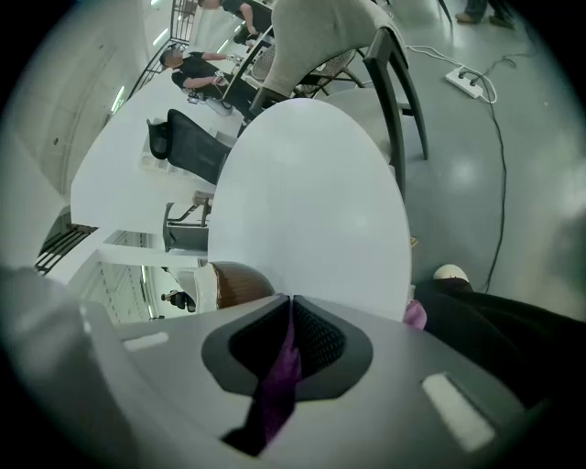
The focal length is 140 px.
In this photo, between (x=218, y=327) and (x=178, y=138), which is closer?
(x=218, y=327)

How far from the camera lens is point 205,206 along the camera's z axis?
96.8 cm

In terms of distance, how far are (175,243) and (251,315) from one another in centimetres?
223.6

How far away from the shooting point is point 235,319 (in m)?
0.07

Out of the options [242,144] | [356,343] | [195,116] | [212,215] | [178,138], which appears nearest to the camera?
[356,343]

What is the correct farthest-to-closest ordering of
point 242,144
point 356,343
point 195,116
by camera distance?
1. point 195,116
2. point 242,144
3. point 356,343

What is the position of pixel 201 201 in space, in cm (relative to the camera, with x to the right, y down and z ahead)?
(-164.2, -51.4, 224.3)

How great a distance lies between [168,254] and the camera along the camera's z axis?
6.182 ft

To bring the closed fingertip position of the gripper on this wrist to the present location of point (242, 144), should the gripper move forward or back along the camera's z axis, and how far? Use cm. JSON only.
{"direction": "forward", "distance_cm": 14.2}

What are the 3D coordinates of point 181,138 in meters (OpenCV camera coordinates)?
(-0.670, -0.550, 0.618)

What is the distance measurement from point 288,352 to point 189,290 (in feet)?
3.92

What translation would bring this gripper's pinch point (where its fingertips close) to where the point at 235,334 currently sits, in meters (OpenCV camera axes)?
(-0.020, -0.003, -0.053)

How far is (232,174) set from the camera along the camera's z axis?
0.27 metres

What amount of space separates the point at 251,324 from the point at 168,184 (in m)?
3.35

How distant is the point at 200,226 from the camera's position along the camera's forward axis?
5.893 ft

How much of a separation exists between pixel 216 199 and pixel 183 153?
0.77 meters

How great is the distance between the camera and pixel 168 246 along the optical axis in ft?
5.16

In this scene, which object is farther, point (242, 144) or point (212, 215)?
point (212, 215)

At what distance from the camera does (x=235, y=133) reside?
2636 mm

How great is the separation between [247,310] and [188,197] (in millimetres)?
3290

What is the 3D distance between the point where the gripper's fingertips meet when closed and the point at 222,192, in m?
0.29

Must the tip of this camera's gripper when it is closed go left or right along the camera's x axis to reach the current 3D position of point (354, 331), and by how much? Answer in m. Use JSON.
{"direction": "right", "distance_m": 0.039}

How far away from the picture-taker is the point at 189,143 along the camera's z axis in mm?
655

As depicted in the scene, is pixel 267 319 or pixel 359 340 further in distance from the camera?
pixel 267 319

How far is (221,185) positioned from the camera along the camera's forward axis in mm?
329

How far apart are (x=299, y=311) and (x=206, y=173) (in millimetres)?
1142

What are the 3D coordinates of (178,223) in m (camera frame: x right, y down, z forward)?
(-1.571, -0.085, 1.596)
